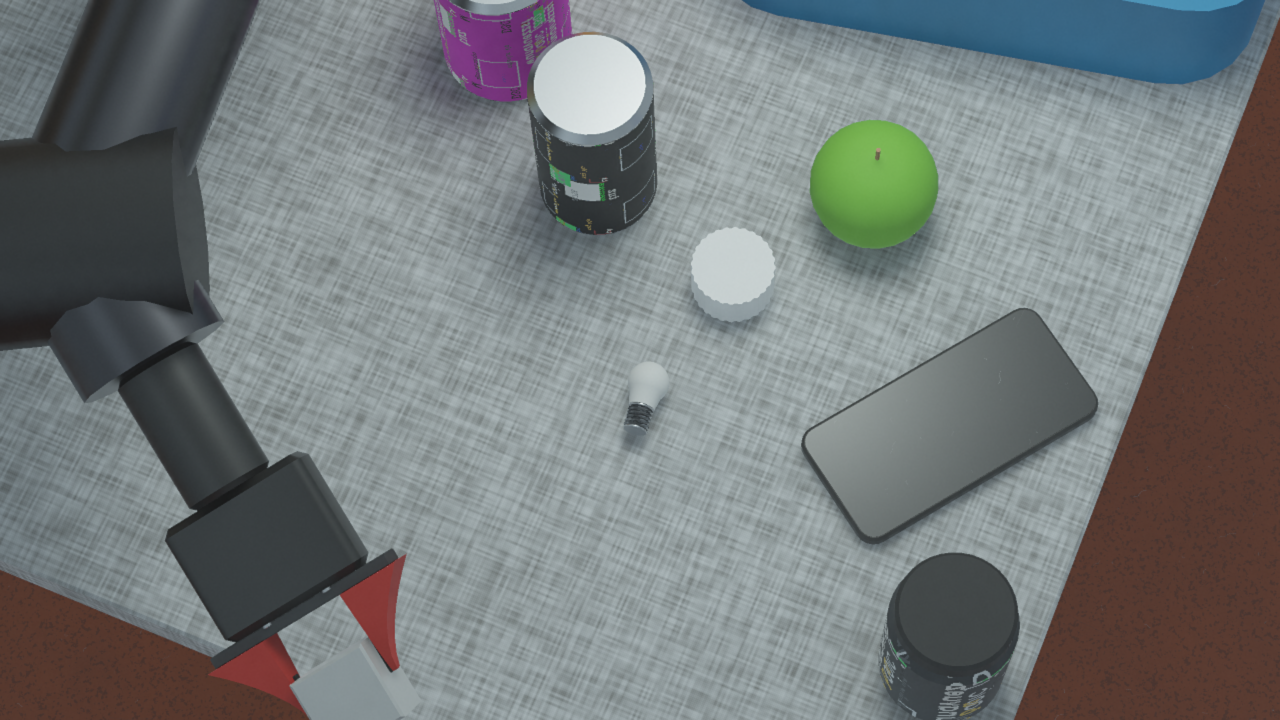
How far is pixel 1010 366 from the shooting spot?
146.3cm

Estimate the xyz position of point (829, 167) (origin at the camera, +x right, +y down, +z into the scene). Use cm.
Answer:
(10.2, -10.4, 145.6)

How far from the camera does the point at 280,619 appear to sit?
1294 mm

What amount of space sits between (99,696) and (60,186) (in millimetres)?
1193

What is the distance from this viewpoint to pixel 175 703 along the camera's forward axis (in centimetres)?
236.9

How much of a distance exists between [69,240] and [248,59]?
0.323 metres

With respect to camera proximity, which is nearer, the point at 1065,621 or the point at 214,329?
the point at 214,329

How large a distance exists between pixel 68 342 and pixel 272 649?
17.6 cm

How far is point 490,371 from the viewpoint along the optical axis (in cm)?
147.8

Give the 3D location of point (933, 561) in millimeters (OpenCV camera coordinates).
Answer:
(144, 99, 1327)

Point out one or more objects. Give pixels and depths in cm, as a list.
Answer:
- jar (948, 637): 131.2 cm
- bulb (644, 395): 145.0 cm

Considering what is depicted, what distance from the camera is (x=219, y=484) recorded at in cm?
128.1

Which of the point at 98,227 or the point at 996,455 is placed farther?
the point at 996,455

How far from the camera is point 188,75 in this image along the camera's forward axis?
129.2 centimetres

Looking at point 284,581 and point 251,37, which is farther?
point 251,37

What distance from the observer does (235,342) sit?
1488 millimetres

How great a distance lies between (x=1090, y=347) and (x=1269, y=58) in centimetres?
118.9

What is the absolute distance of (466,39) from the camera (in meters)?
1.474
